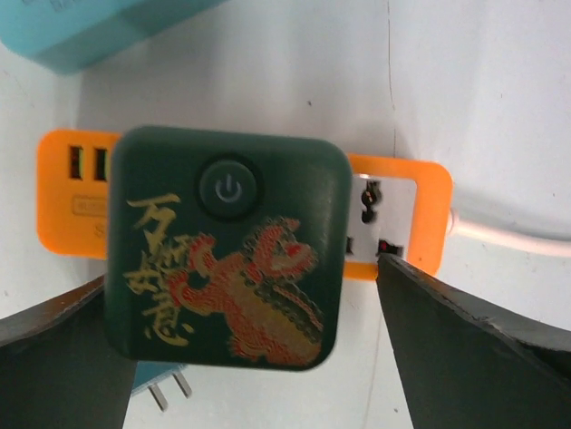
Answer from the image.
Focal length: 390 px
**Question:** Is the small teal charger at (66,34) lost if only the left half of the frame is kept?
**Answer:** no

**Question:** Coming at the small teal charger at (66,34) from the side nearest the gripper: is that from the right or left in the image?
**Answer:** right

